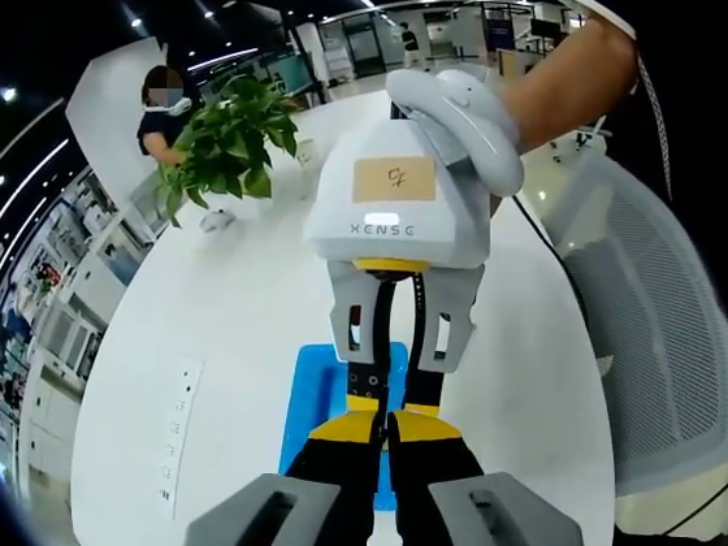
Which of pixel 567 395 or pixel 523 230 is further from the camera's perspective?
pixel 523 230

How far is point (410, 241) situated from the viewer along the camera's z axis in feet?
0.261

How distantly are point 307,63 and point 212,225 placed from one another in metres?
1.386

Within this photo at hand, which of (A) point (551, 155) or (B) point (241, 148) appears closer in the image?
(B) point (241, 148)

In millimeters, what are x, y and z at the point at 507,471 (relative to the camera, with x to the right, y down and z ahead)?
(139, 195, 191)

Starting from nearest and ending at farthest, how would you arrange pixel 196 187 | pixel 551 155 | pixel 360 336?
pixel 360 336 → pixel 196 187 → pixel 551 155

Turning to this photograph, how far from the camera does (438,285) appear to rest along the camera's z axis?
0.141m

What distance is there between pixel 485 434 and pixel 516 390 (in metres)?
0.060

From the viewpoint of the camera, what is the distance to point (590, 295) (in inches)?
12.11

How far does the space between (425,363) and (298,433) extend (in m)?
0.186

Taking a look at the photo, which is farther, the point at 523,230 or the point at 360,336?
the point at 523,230

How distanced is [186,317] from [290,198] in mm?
382

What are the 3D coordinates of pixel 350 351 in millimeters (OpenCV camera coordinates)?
(-8, 46, 158)

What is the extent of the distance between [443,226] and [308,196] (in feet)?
2.004

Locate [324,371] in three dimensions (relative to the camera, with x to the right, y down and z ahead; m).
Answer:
(-0.050, 0.119, 0.319)

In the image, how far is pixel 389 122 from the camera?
88 millimetres

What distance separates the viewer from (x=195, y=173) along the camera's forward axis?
19.18 inches

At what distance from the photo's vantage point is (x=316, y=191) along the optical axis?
2.118 ft

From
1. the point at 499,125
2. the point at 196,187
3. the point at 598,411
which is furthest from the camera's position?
the point at 196,187

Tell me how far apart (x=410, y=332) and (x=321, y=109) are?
1484 millimetres

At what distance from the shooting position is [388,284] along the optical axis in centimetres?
15.4

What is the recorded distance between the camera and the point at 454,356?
0.465 feet

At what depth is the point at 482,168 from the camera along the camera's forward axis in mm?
79
